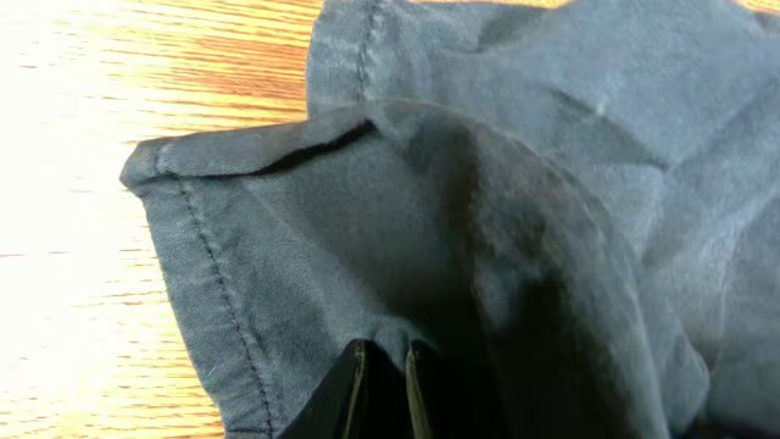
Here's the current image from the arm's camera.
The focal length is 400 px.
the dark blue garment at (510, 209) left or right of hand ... Right.
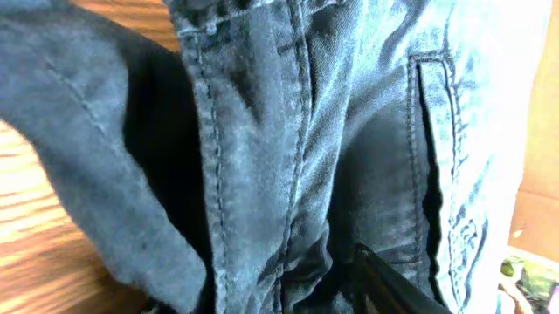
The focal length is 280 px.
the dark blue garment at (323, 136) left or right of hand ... Right.
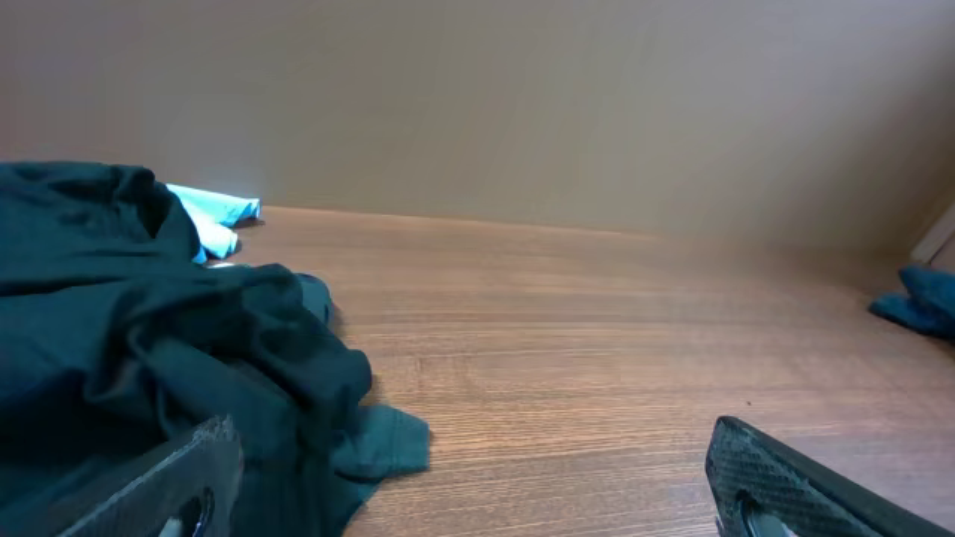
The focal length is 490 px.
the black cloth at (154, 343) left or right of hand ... Left.
